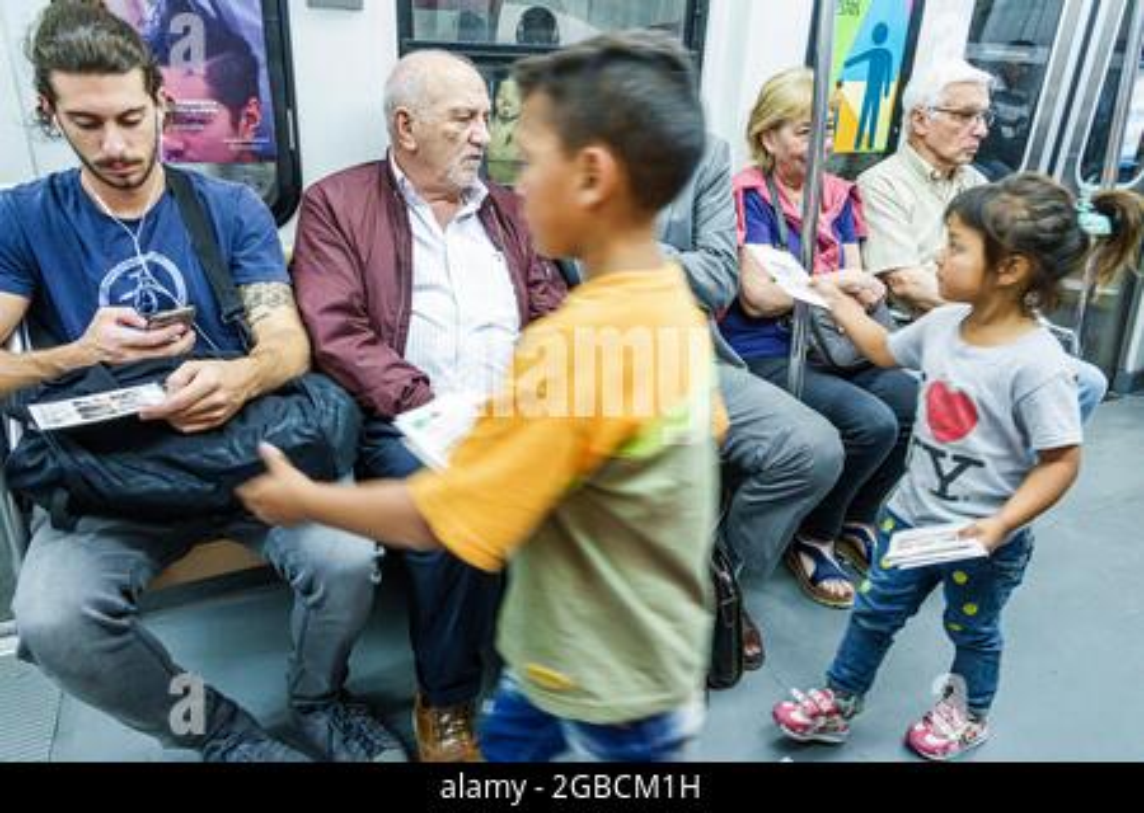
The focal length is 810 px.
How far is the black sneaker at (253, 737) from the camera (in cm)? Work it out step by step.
Edges: (200, 756), (312, 757)
True span across the view ≈ 25.6 cm
Span in pixels = √((312 − 200)² + (757 − 756)²) = 112 px
Depth = focal length × true span / span in pixels = 810 × 25.6 / 112 = 185.1 cm
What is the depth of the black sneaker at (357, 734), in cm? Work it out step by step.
Edges: (292, 712), (408, 760)
True span across the view ≈ 30.2 cm
Span in pixels = √((408 − 292)² + (760 − 712)²) = 126 px
Depth = focal length × true span / span in pixels = 810 × 30.2 / 126 = 194.1 cm
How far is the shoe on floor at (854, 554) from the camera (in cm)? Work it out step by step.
Edges: (859, 523), (859, 578)
True span across the view ≈ 19.9 cm
Span in pixels = 578 − 523 = 55 px
Depth = focal length × true span / span in pixels = 810 × 19.9 / 55 = 293.1 cm
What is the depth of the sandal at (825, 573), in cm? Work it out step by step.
Edges: (798, 537), (838, 609)
True span across the view ≈ 27.7 cm
Span in pixels = √((838 − 798)² + (609 − 537)²) = 82 px
Depth = focal length × true span / span in pixels = 810 × 27.7 / 82 = 273.6 cm
